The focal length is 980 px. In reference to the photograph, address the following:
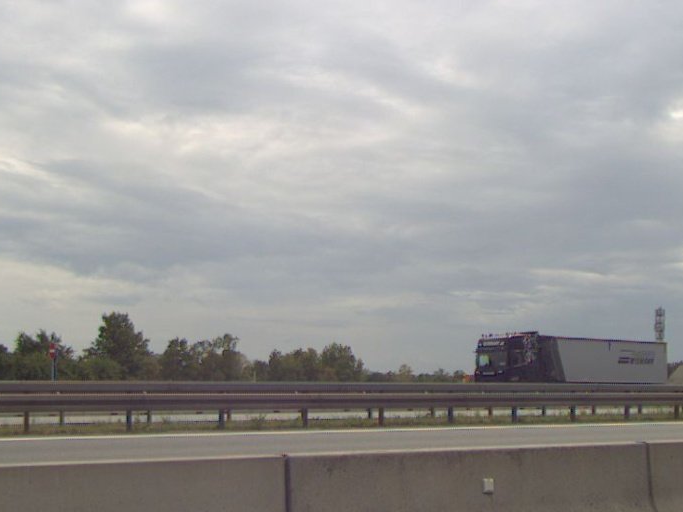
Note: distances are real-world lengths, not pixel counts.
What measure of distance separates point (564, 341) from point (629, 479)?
160 ft

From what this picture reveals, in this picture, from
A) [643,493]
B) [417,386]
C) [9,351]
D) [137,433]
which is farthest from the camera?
[9,351]

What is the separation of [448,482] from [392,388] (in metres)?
14.8

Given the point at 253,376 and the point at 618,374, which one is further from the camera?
the point at 253,376

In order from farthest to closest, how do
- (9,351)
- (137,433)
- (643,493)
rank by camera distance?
(9,351) > (137,433) > (643,493)

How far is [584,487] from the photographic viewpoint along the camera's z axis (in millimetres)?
7958

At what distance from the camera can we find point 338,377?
2148 centimetres

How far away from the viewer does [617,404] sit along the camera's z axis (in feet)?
19.9

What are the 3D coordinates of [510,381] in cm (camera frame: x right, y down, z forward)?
(409, 297, 2409)

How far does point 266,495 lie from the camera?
642 centimetres

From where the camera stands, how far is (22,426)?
17350 mm

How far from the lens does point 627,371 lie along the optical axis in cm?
599

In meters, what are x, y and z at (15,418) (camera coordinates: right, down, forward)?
(-6.71, 3.20, 19.69)

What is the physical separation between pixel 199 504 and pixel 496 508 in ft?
8.07

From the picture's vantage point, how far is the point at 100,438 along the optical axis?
15486mm

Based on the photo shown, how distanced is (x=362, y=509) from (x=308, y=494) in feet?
1.45

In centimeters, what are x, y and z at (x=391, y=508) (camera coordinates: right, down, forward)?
(36, 174, 697)

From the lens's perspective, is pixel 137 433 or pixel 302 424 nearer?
pixel 137 433

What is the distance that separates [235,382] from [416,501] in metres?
13.3

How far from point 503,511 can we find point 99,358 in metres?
71.1

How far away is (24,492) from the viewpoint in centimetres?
556

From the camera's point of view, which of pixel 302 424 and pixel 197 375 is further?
pixel 197 375

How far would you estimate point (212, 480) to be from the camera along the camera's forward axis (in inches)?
244
